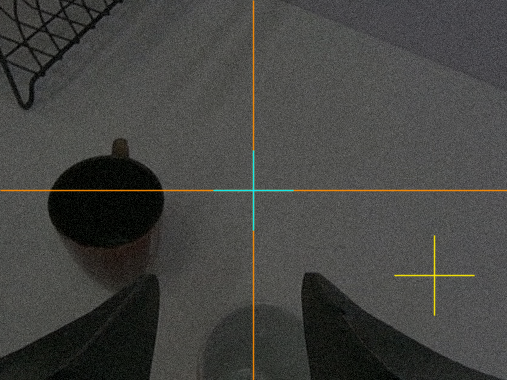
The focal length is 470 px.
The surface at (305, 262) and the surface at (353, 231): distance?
I get 0.054 metres.
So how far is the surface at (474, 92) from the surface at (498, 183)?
Around 0.125 metres, point to point.
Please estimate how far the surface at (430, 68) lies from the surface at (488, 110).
roughly 0.077 metres
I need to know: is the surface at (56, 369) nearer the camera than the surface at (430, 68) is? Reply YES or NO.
YES
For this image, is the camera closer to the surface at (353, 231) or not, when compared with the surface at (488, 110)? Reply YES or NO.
YES
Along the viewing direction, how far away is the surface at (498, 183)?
Its depth is about 0.445 metres.
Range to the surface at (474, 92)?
Maybe 0.520 metres.
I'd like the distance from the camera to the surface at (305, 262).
Maybe 0.365 metres.
